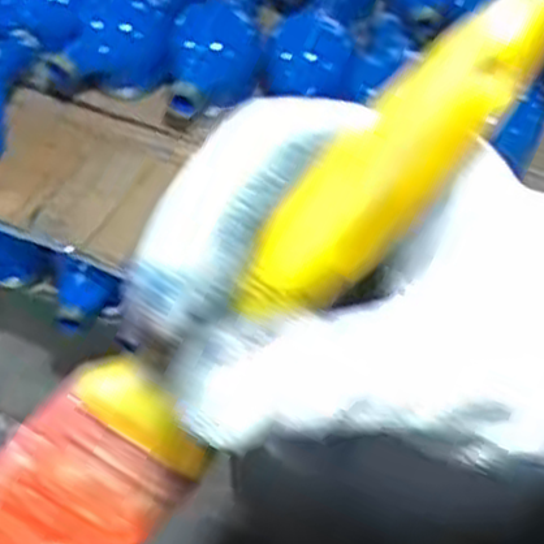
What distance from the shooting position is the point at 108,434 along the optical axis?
0.197 m

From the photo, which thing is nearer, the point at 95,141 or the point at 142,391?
the point at 142,391

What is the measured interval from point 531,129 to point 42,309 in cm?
49.6

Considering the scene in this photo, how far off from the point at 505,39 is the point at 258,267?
0.062m

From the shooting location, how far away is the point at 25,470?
0.645ft

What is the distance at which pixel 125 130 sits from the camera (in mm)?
928

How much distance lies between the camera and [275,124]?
204 mm

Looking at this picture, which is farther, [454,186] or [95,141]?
[95,141]

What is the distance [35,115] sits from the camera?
0.936 meters

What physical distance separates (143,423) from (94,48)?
2.509 feet

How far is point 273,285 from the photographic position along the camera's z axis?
192mm

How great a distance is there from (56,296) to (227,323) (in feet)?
2.443

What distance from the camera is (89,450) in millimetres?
198

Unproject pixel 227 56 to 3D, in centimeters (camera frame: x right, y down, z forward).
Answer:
(-4.1, -19.3, 89.9)

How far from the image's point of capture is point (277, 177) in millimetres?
189

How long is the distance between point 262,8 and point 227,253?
0.862 meters

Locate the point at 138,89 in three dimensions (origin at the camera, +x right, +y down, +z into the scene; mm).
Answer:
(-126, -172, 935)

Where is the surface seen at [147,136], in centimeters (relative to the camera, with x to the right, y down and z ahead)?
(-11.6, -12.6, 92.2)

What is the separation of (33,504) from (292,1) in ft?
2.838

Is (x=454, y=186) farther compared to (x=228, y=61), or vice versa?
(x=228, y=61)

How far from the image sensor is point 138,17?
92.7cm
